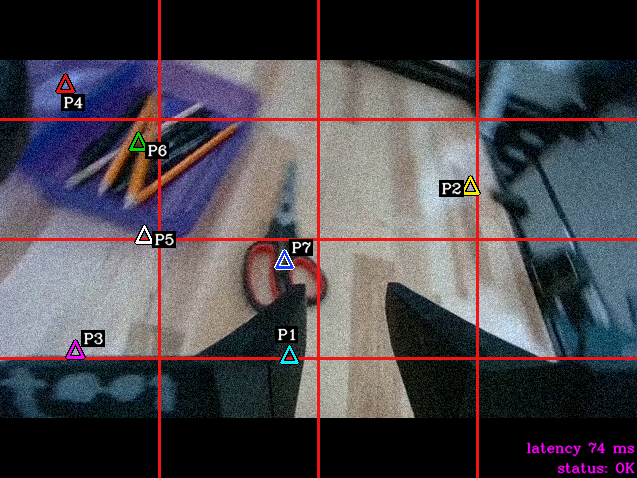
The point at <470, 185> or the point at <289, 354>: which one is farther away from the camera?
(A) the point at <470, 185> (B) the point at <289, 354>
A
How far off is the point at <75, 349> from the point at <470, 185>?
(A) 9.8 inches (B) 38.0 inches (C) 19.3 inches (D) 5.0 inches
C
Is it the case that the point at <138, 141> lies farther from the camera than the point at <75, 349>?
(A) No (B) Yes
B
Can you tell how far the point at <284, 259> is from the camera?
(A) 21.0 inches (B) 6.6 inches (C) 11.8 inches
C
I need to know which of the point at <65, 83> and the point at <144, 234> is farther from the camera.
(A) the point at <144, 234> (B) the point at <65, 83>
B
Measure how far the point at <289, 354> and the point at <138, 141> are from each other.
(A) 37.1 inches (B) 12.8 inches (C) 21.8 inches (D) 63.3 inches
B
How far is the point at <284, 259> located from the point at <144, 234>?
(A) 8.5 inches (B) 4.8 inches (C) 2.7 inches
B
